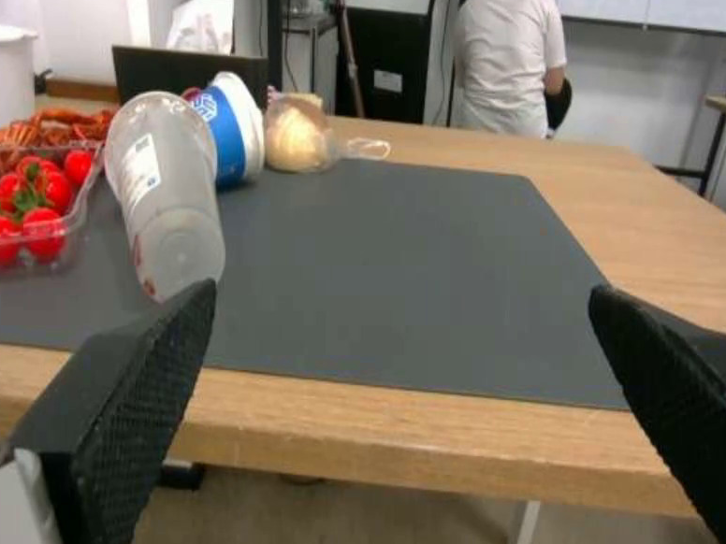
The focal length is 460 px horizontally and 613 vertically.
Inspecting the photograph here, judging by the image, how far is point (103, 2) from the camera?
738mm

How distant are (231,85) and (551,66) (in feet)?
5.866

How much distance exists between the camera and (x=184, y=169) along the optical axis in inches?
12.21

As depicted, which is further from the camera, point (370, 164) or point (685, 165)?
point (685, 165)

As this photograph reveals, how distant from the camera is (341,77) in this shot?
2764mm

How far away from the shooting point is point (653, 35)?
8.783 feet

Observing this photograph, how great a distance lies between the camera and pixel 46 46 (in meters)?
0.807

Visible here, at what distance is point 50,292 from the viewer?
30.8 centimetres

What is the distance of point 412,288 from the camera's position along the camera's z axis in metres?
0.340

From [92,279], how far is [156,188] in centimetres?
8.1

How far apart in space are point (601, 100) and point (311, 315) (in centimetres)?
306.7

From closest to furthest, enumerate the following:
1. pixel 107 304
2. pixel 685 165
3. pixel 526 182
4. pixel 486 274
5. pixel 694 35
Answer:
1. pixel 107 304
2. pixel 486 274
3. pixel 526 182
4. pixel 694 35
5. pixel 685 165

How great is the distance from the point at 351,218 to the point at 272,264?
109 millimetres

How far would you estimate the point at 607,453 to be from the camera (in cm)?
22.0

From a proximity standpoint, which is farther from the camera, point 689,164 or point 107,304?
point 689,164

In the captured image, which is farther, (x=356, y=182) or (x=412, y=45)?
(x=412, y=45)

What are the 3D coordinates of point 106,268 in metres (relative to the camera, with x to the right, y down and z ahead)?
(-0.191, -0.002, 0.335)

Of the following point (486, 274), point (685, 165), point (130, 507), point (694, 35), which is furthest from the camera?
point (685, 165)

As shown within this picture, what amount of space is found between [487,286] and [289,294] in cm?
15.0

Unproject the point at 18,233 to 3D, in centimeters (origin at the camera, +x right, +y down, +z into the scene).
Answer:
(-24.2, -2.0, 31.5)

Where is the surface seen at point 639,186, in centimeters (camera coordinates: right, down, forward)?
(36.0, -8.4, 58.8)

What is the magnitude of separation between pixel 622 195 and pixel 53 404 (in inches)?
24.05

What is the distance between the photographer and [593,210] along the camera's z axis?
501 mm
